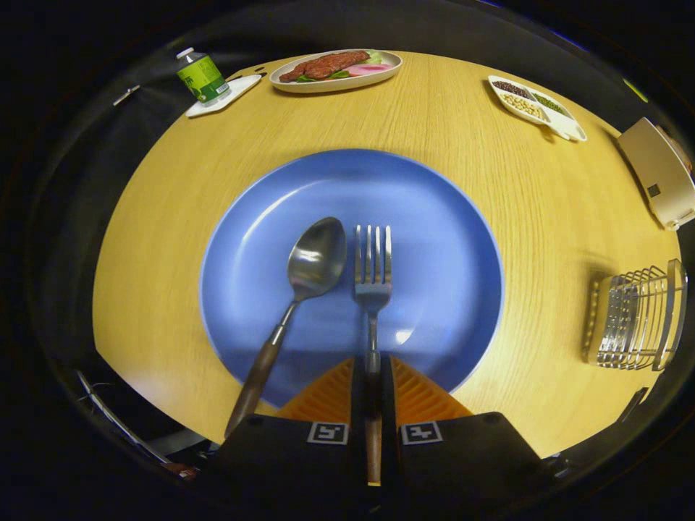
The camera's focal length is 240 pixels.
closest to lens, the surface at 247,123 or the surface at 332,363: the surface at 332,363
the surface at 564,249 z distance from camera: 0.14 m
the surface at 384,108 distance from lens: 0.22 m
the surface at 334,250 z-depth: 0.15 m
